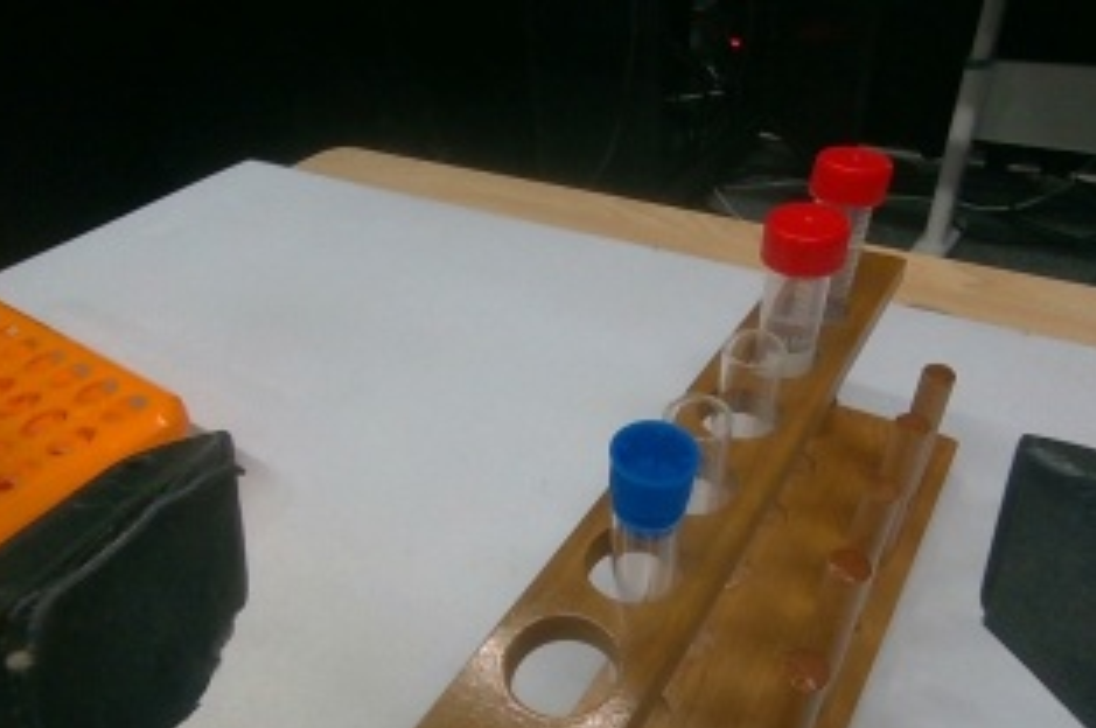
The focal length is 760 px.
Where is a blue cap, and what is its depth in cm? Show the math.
Location: (653, 449)
Edges: (654, 421), (654, 530)
Size in the image = 530 − 421 = 109 px
Physical size ≈ 2.0 cm
Distance = focal length × physical size ÷ size in the image = 760 × 2.0 ÷ 109 = 13.9 cm
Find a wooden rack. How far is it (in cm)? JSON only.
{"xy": [702, 726], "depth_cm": 21.2}
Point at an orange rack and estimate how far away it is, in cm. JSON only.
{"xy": [1, 411], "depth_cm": 31.0}
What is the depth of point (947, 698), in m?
0.226
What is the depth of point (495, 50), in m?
1.550
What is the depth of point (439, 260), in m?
0.480
